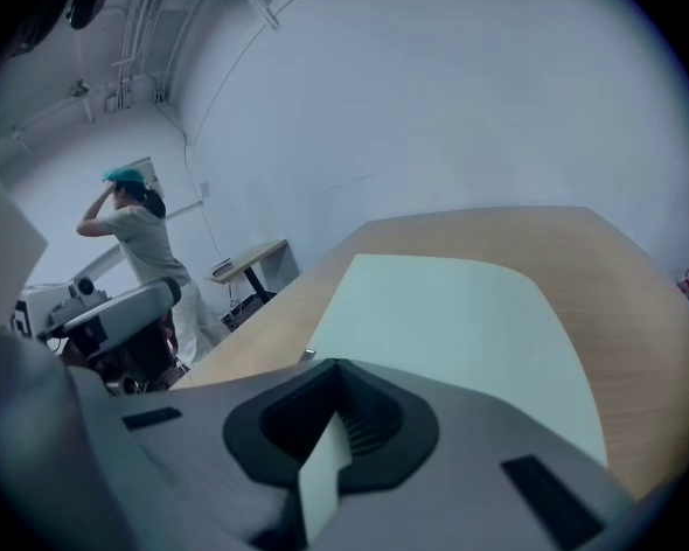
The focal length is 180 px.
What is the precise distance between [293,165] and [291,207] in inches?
11.64

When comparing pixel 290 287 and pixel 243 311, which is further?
pixel 243 311

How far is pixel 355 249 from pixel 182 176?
2.343m

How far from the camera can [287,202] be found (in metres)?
1.148

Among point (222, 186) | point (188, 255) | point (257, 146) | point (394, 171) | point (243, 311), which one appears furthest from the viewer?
point (243, 311)

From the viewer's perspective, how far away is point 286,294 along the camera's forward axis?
1.647 feet

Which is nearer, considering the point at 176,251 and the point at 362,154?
the point at 362,154

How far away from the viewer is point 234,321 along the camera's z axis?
7.039 ft

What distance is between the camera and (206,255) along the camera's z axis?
70.55 inches

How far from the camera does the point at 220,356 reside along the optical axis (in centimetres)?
34.0

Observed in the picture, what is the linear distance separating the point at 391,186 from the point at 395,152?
15.8cm

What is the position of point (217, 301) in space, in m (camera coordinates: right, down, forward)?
(-1.634, 0.352, 1.964)

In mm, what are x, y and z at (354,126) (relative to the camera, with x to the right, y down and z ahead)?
(55, -702, 681)

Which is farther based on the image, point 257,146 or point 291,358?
point 257,146

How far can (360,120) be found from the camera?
65.3 centimetres

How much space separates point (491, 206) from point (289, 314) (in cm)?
87.6

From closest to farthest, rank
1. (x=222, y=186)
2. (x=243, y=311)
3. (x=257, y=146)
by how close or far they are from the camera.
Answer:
(x=257, y=146)
(x=222, y=186)
(x=243, y=311)

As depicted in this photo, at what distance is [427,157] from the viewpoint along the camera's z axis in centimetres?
62.6

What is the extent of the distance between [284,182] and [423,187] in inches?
34.28

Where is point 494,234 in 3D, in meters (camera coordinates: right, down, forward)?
(0.443, -0.118, 0.426)

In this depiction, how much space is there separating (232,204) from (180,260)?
95.0cm

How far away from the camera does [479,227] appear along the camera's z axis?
491mm

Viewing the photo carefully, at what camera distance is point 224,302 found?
80.25 inches
